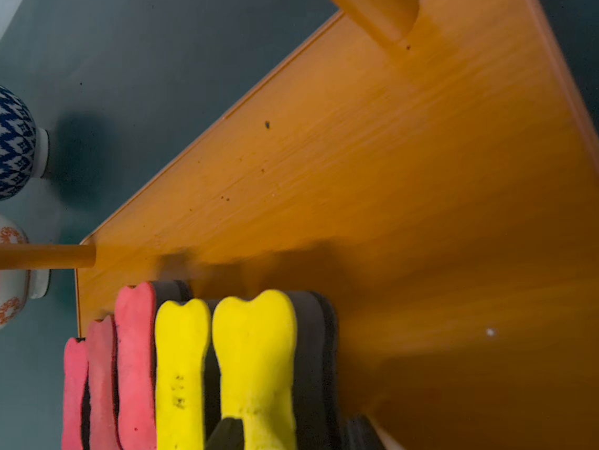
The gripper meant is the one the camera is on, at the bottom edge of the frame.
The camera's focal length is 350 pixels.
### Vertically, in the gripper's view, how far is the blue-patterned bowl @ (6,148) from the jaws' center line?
You need 1.9 cm up.

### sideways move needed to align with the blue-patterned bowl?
It comes to 24.6 cm left.

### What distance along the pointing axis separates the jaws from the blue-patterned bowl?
About 24.8 cm.

